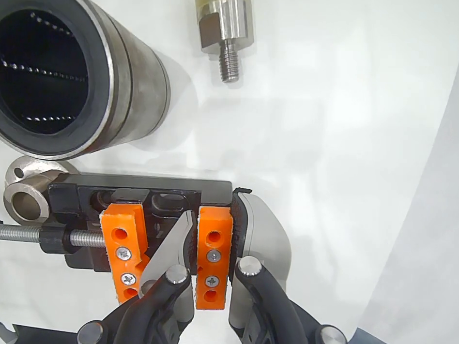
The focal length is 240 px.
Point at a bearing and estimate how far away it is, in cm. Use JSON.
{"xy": [63, 73], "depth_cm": 9.9}
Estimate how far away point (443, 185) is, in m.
0.720
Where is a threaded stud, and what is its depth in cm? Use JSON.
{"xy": [221, 5], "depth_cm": 9.4}
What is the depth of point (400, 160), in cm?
13.6
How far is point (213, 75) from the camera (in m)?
0.124
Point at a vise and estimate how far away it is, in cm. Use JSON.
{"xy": [140, 213], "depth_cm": 11.2}
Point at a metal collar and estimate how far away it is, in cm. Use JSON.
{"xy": [25, 184], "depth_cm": 13.4}
